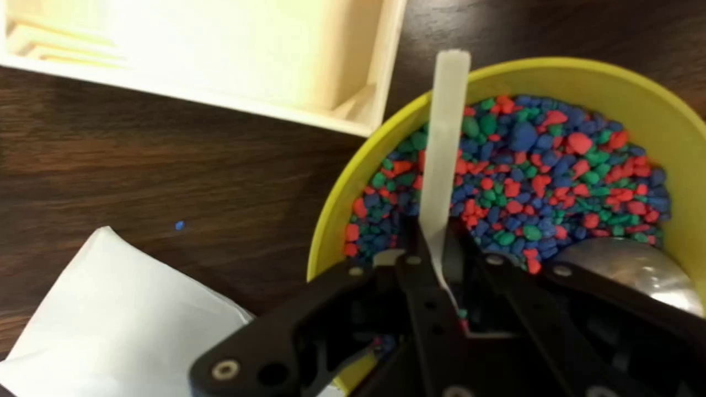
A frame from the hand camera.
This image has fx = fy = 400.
Give the 3D distance separating pixel (419, 321) and pixel (17, 362). (Unit: centimetres) No need to be exact.

23 centimetres.

Give the 3D distance separating pixel (298, 31) and pixel (15, 252). (Unit: centimetres) No need to be exact.

19 centimetres.

Give the 3D distance separating pixel (352, 282) and pixel (332, 151). (Unit: centimetres) No need to be exact.

11 centimetres.

Work out how far pixel (17, 362) is from the camera's viewpoint. (Unit: centimetres) No need to be exact.

21 centimetres.

Less than 13 centimetres between the lens and pixel (298, 31)?

No.

Please identify which of pixel (688, 159) and pixel (352, 282) is nearest the camera.

Pixel (352, 282).

Compute the depth of pixel (419, 321) in camera coordinates. (Unit: centimetres) No need to be exact.

9 centimetres.

Depth of pixel (15, 252) from the viewer, in centimetres? No need to be exact.

22 centimetres.

